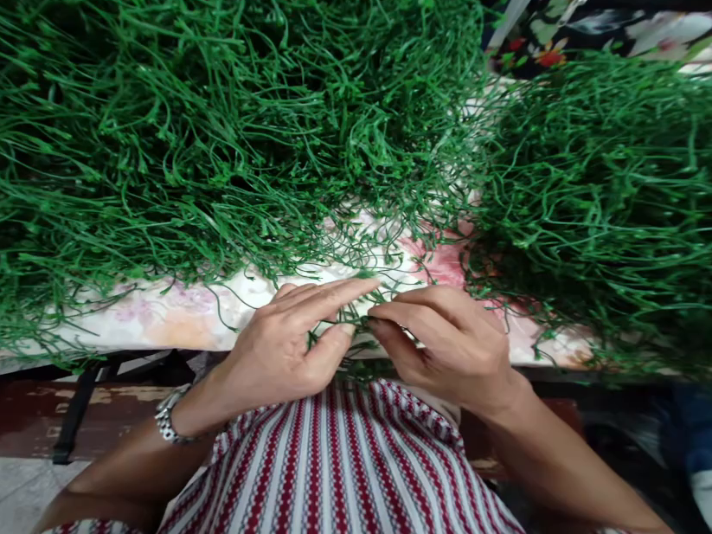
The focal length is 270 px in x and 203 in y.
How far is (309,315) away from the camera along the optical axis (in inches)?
6.12

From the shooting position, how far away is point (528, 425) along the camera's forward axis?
0.196 metres

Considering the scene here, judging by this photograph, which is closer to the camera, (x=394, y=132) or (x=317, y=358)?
(x=317, y=358)

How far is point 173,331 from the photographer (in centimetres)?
26.4

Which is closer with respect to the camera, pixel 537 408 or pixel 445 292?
pixel 445 292

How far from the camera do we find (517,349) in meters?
0.283

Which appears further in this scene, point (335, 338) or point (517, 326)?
point (517, 326)

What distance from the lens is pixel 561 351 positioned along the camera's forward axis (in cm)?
28.7

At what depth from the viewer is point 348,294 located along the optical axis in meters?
0.167

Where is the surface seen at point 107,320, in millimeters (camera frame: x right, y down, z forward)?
(-268, 76, 260)

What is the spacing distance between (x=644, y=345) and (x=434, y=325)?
0.282 m

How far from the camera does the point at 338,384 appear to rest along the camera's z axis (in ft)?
1.121

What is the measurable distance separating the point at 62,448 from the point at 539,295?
2.749 ft

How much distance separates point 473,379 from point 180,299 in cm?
28.6

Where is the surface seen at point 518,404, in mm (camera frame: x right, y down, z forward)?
(106, 122, 193)

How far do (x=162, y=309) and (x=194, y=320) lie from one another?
0.137 ft

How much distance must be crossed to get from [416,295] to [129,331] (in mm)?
296

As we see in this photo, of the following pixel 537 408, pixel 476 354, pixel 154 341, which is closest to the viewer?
pixel 476 354

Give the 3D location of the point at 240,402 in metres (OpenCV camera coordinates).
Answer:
(-0.069, 0.108, 0.153)

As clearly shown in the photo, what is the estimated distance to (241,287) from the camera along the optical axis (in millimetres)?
287

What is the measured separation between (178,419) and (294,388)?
9.9cm

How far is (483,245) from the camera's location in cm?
32.7

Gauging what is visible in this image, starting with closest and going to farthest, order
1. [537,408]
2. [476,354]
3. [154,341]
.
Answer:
[476,354], [537,408], [154,341]
